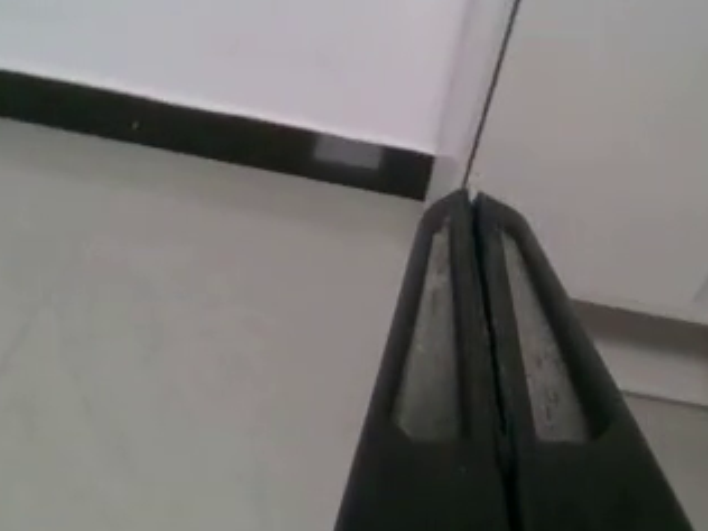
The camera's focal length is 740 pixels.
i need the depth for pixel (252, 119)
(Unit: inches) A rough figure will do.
30 in
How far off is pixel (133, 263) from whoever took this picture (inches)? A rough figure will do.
27 in
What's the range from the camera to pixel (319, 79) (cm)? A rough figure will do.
73 cm
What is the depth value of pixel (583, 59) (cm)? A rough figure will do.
44 cm
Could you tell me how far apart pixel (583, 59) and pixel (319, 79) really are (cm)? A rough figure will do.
34 cm
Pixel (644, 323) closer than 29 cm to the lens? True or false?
false
